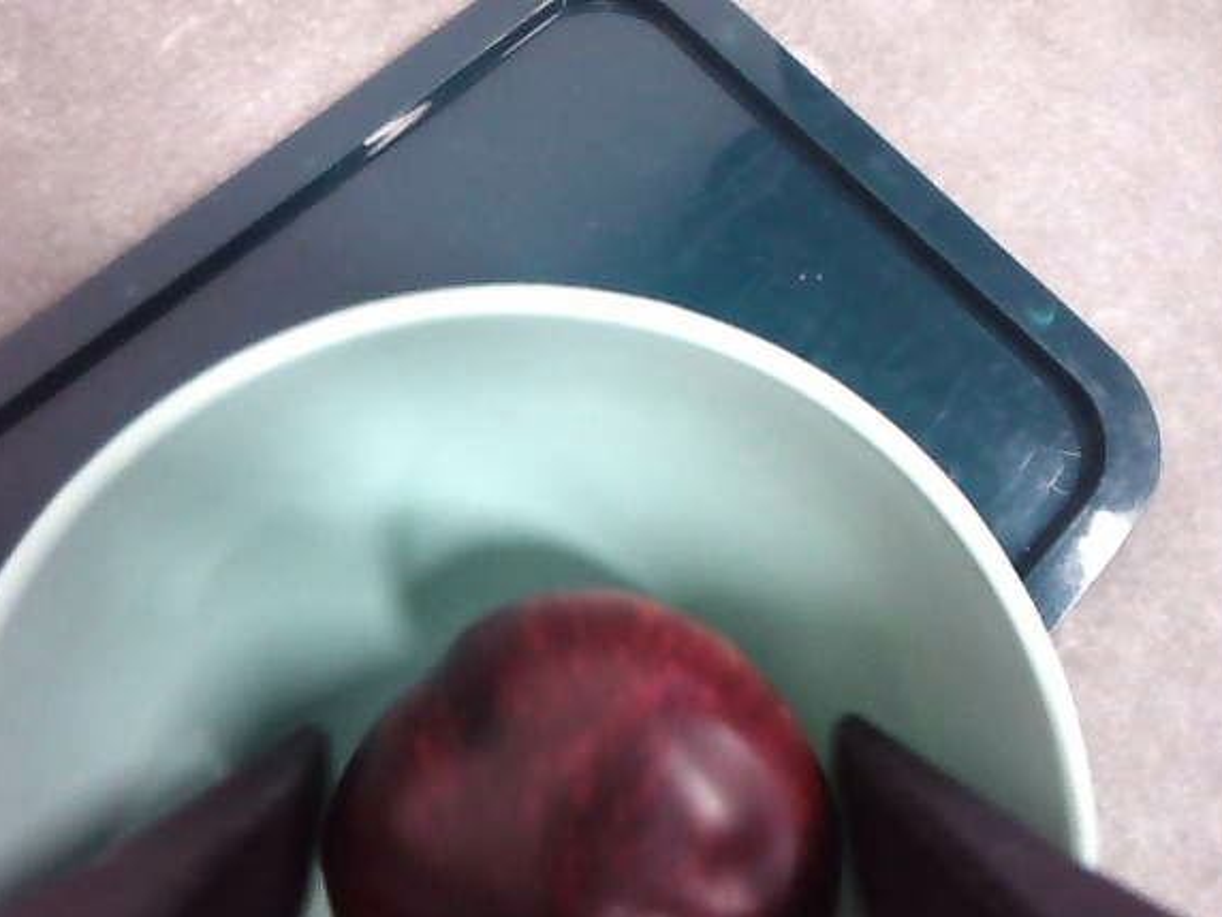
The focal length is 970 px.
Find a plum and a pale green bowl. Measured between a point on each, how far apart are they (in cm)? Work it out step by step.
Plum: pixel (580, 824), depth: about 9.1 cm
Pale green bowl: pixel (526, 428), depth: about 14.2 cm
Difference in the image plane: about 4.2 cm
Depth difference = 14.2 - 9.1 = 5.1 cm
Total distance = sqrt(difference in the image plane^2 + depth difference^2) = sqrt(4.2^2 + 5.1^2) = 6.6 cm
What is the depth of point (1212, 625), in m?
0.191
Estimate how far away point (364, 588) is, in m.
0.152
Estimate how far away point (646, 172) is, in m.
0.196
